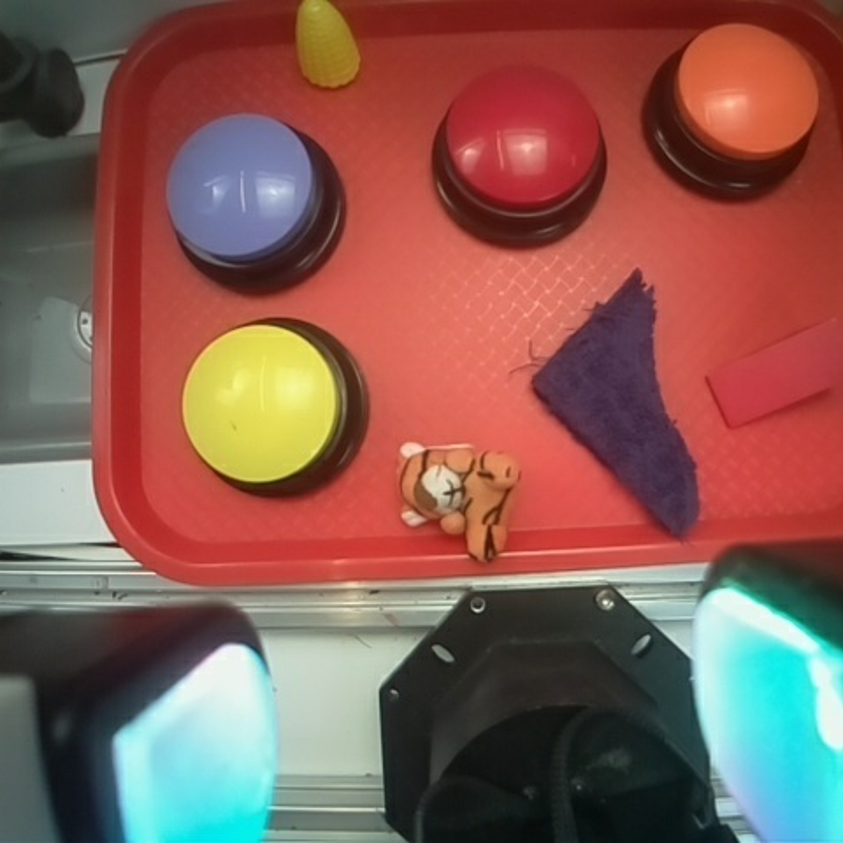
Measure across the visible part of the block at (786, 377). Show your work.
Physical size ≈ 3.2 cm
Endpoints: (772, 344), (798, 403)
Size in pixels = √((798 − 772)² + (403 − 344)²) = 64 px
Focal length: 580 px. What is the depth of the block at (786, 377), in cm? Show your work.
Depth = focal length × physical size / size in pixels = 580 × 3.2 / 64 = 29.0 cm
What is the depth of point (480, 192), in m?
0.262
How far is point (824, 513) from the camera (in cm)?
28.8
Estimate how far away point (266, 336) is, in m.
0.255
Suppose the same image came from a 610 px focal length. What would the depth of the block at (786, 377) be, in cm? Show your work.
Depth = focal length × physical size / size in pixels = 610 × 3.2 / 64 = 30.5 cm
